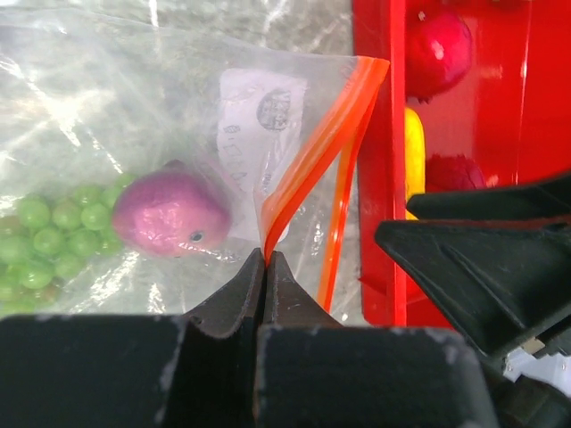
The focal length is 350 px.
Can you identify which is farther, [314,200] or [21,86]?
[314,200]

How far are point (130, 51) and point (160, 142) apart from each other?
0.069 meters

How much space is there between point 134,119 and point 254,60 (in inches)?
4.39

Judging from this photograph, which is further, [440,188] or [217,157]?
[440,188]

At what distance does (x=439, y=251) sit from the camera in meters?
0.166

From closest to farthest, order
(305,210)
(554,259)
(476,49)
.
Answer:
1. (554,259)
2. (305,210)
3. (476,49)

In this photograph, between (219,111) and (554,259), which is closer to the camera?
(554,259)

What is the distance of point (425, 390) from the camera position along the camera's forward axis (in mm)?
29

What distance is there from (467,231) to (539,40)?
0.401 meters

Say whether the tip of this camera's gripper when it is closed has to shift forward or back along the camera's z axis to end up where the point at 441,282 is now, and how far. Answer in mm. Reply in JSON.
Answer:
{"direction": "forward", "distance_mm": 20}

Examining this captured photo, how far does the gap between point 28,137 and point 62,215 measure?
0.059 metres

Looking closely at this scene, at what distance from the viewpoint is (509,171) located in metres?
0.456

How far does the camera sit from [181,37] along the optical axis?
271 mm

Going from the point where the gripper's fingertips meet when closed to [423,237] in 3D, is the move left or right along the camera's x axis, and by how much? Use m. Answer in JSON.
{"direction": "right", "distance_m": 0.073}

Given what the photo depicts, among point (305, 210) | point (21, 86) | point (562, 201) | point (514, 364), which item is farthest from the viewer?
point (514, 364)

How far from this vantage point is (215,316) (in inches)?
3.08

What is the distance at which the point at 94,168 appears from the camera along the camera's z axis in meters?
0.264

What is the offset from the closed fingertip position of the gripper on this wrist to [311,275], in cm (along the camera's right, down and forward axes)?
(3.5, 4.4, 21.5)

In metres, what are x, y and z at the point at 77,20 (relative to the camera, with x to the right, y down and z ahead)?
(-0.145, -0.137, 0.242)

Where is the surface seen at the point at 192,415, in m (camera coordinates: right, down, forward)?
(-0.011, 0.024, 0.042)

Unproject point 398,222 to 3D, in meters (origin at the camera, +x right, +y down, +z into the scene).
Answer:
(0.058, 0.003, 0.177)

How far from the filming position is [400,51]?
265 millimetres

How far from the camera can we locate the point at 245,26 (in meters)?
0.289

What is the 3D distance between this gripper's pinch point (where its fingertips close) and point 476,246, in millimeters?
93

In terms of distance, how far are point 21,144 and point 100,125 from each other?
53 mm

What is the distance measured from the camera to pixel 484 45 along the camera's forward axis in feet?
1.295

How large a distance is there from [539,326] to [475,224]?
0.048 meters
